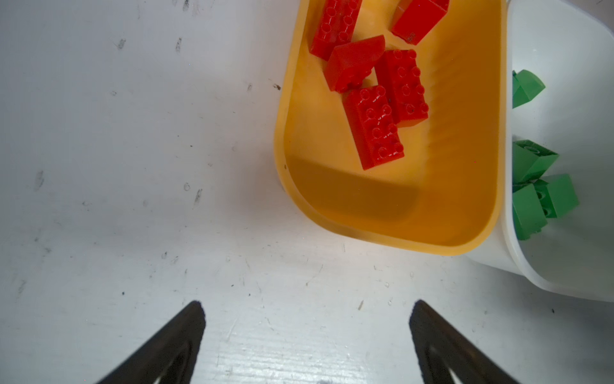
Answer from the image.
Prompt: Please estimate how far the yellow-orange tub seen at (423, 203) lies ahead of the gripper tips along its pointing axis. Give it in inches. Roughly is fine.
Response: Roughly 4 inches

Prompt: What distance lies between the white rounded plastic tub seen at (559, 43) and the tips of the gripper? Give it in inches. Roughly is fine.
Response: Roughly 14 inches

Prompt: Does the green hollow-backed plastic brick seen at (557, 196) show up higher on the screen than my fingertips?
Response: Yes

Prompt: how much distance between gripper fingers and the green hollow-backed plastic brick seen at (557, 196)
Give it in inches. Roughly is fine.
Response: Roughly 11 inches

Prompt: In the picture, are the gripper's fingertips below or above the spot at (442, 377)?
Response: Above

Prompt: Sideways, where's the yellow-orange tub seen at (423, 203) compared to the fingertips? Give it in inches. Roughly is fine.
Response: Right by 4 inches

